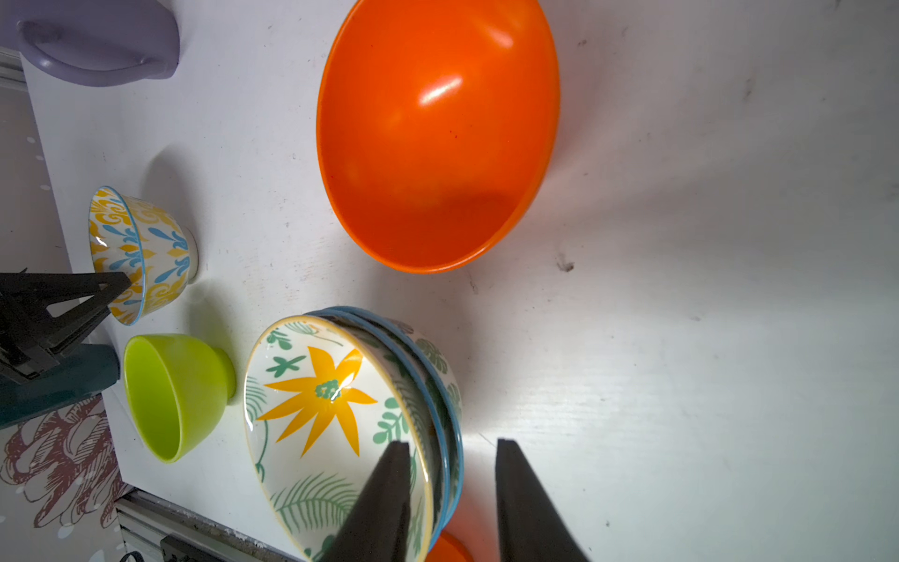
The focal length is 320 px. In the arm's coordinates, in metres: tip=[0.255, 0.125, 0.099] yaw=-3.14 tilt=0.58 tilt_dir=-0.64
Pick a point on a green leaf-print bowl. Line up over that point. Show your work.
Green leaf-print bowl: at (316, 379)
Going straight down, the gripper lands at: (528, 356)
Offset right in the picture ≈ -0.111 m
Offset up in the picture ≈ -0.018 m
Picture right, in the arm's axes = (cos(yaw), sin(yaw)) = (cos(-3.14), sin(-3.14)) = (-1.000, -0.002)
Picture up, in the arm's axes = (-sin(yaw), cos(yaw)) = (0.002, -1.000)
Move = offset right × picture right + offset up × picture up = -0.111 × (-1.000, -0.002) + (-0.018) × (0.002, -1.000) = (0.111, 0.018) m
Goal = tip + move = (0.255, 0.125) + (0.111, 0.018) = (0.366, 0.143) m
Distance to move = √(0.111² + 0.018²) = 0.112 m
Lined up before the move (within 0.02 m)? 0.112 ≥ 0.02, so no
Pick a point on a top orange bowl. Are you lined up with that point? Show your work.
Top orange bowl: at (438, 96)
Going straight down, the gripper lands at: (528, 356)
Offset right in the picture ≈ -0.047 m
Offset up in the picture ≈ 0.128 m
Picture right, in the arm's axes = (cos(yaw), sin(yaw)) = (cos(-3.14), sin(-3.14)) = (-1.000, -0.002)
Picture up, in the arm's axes = (-sin(yaw), cos(yaw)) = (0.002, -1.000)
Move = offset right × picture right + offset up × picture up = -0.047 × (-1.000, -0.002) + 0.128 × (0.002, -1.000) = (0.047, -0.128) m
Goal = tip + move = (0.255, 0.125) + (0.047, -0.128) = (0.302, -0.003) m
Distance to move = √(0.047² + (-0.128)²) = 0.136 m
Lined up (within 0.02 m)? 0.136 ≥ 0.02, so no
